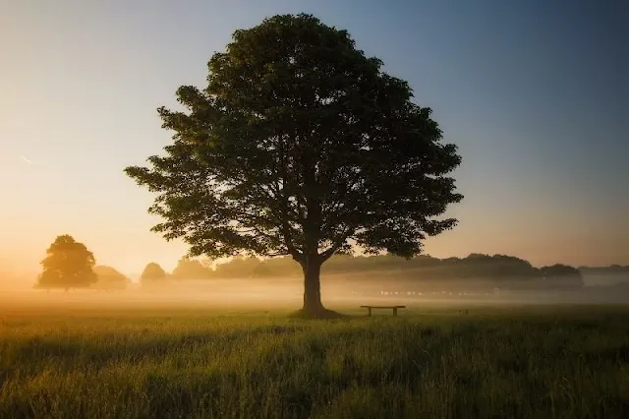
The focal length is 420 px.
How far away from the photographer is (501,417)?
678 centimetres

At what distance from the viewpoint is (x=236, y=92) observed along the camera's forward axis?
97.4 feet

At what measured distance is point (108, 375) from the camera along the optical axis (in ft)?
32.2

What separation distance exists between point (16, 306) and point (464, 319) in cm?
6131

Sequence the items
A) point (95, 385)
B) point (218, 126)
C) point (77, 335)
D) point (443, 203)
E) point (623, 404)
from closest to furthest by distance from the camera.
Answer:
1. point (623, 404)
2. point (95, 385)
3. point (77, 335)
4. point (218, 126)
5. point (443, 203)

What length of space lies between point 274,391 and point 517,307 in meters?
60.3

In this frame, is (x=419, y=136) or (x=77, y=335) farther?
(x=419, y=136)

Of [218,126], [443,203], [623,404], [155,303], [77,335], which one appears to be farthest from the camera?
[155,303]

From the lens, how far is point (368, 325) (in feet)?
67.0

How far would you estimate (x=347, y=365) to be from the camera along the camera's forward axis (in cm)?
1057

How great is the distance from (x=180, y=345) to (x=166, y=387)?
7.61 metres

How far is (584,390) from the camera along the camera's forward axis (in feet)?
25.5

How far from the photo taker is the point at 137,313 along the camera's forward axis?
4612cm

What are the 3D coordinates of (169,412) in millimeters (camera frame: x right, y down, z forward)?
(-2506, 3508, 7324)

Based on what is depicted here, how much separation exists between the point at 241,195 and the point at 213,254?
561cm

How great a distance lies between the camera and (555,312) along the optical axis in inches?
1549

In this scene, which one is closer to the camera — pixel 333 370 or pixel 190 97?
pixel 333 370

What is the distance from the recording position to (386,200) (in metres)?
30.8

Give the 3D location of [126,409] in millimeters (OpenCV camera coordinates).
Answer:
(-3243, 3446, 7301)

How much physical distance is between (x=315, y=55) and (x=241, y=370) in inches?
929

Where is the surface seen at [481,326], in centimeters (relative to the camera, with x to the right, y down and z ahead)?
(759, 530, 1930)

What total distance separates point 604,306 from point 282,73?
5431 cm

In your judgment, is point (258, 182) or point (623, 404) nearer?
point (623, 404)
